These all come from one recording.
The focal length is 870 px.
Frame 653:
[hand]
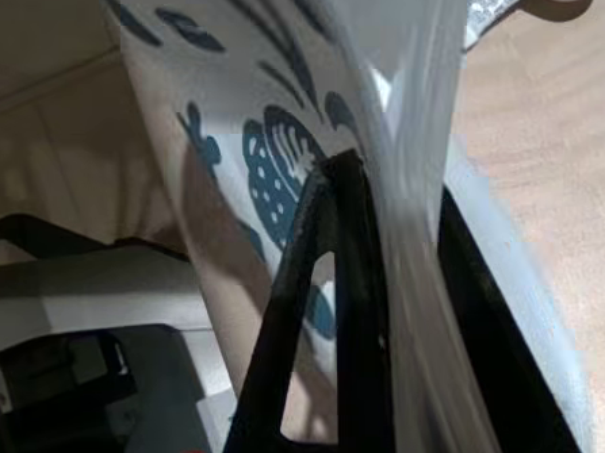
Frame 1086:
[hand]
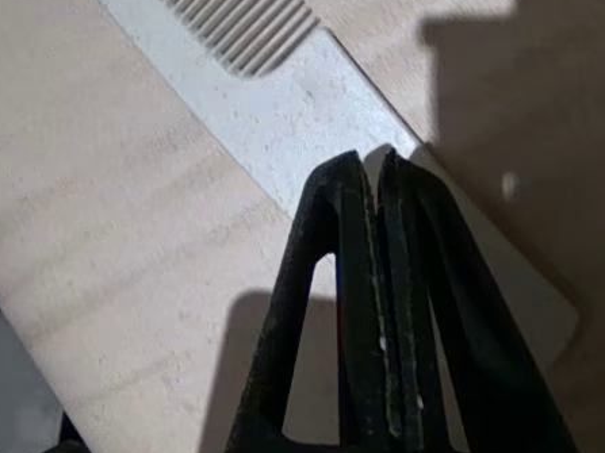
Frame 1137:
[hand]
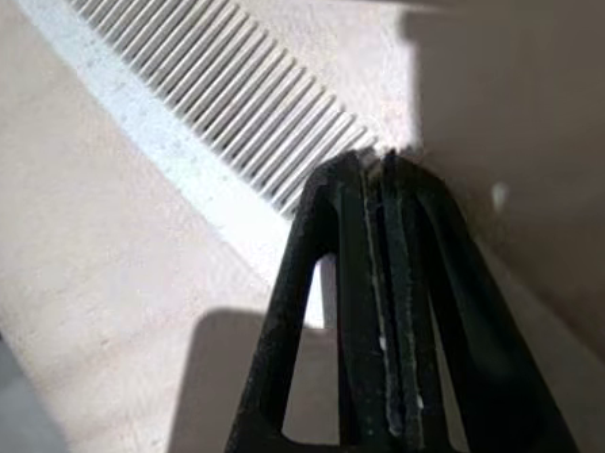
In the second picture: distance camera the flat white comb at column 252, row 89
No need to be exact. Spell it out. six inches
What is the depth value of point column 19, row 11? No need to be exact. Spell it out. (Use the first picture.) forty-six inches
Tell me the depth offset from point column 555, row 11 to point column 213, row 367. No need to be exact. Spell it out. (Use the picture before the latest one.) one inch
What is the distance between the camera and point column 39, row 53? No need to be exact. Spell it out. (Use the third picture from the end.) forty-five inches
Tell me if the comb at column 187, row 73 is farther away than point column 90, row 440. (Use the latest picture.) nope
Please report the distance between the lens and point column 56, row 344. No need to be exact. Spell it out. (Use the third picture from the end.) thirty-two inches
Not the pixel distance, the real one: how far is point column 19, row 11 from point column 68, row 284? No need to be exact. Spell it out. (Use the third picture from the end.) twenty-one inches
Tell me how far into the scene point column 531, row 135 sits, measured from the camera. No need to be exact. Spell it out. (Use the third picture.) five inches
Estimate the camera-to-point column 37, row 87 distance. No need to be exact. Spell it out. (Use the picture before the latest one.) six inches
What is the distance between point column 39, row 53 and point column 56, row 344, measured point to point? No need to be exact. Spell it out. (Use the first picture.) twenty inches
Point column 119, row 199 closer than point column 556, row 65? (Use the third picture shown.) nope
